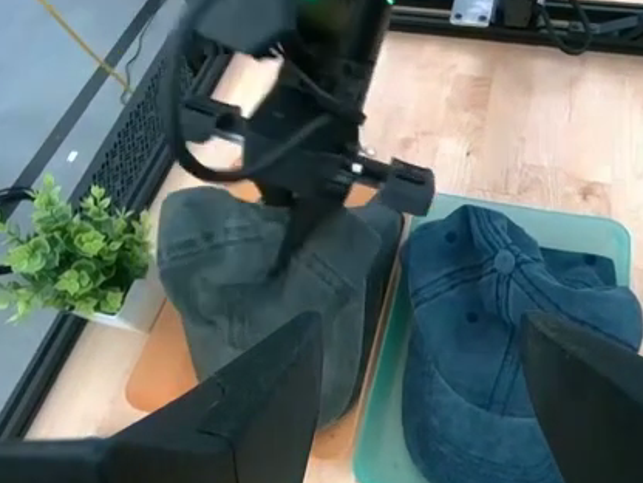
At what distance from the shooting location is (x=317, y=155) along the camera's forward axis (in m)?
0.306

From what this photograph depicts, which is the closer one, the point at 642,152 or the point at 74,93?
the point at 642,152

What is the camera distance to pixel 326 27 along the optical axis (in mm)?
269

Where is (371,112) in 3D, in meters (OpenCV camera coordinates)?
(0.064, -0.162, 0.625)

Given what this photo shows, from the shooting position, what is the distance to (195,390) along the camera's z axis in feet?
0.241

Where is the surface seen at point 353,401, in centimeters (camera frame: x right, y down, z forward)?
(2.8, 13.7, 42.8)

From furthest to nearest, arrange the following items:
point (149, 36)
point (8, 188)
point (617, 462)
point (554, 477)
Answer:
point (149, 36)
point (8, 188)
point (554, 477)
point (617, 462)

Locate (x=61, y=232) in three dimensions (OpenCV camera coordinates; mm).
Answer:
(-197, -7, 399)

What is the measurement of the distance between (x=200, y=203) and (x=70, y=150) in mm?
1788

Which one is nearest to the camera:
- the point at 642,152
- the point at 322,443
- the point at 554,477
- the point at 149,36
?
the point at 554,477

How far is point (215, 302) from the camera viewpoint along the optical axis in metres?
0.397

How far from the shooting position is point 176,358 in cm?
45.4

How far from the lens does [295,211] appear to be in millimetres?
372

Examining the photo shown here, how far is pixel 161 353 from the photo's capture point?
1.444 feet

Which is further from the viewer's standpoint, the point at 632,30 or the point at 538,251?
the point at 632,30

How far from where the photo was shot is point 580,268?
0.388m

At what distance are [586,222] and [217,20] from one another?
345 millimetres

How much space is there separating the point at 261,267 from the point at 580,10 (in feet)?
1.813

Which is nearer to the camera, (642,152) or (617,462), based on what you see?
(617,462)

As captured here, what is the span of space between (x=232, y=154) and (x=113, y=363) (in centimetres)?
26.6

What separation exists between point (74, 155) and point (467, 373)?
192.5cm

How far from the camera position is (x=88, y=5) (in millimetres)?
2430
